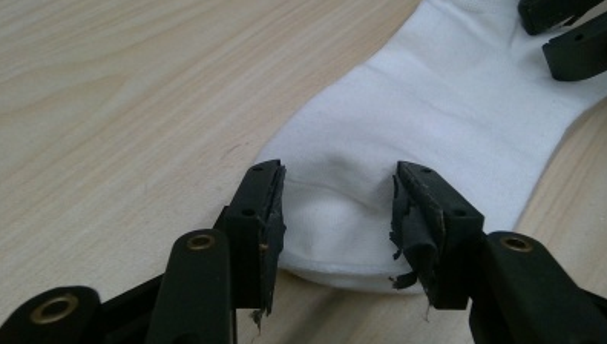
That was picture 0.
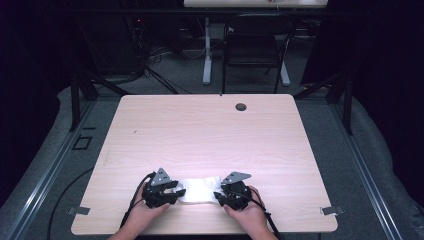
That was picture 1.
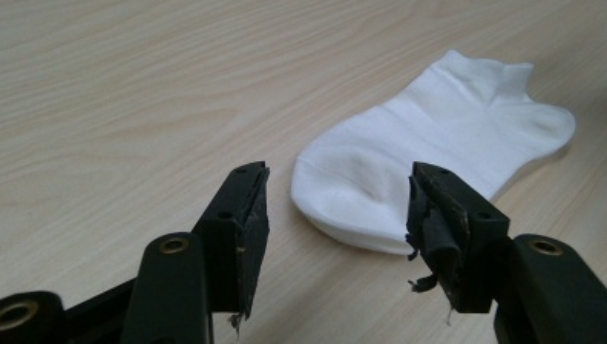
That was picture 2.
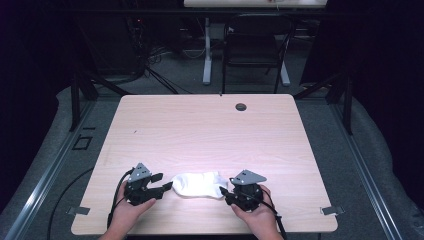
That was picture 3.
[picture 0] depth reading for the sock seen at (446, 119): 5.1 in
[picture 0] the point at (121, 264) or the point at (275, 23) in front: The point at (121, 264)
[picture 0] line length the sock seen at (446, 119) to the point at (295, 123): 2.4 in
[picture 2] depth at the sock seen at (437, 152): 7.4 in
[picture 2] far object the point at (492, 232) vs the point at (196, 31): The point at (196, 31)
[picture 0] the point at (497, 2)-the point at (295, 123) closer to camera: The point at (295, 123)
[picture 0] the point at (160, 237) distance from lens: 4.3 in
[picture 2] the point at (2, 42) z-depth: 8.0 in
